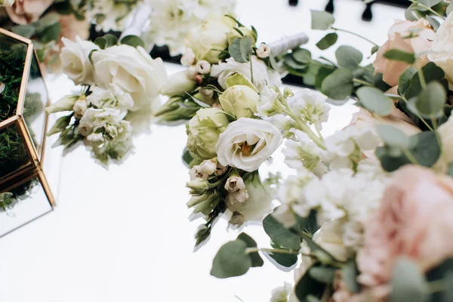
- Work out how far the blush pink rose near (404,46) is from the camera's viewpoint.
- 518 millimeters
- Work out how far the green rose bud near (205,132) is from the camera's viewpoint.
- 531 millimeters
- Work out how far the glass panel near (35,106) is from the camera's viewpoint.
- 613 millimeters
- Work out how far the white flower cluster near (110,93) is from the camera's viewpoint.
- 593 millimeters
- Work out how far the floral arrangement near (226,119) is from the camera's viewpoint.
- 537 millimeters
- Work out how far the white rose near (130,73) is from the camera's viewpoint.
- 596 millimeters
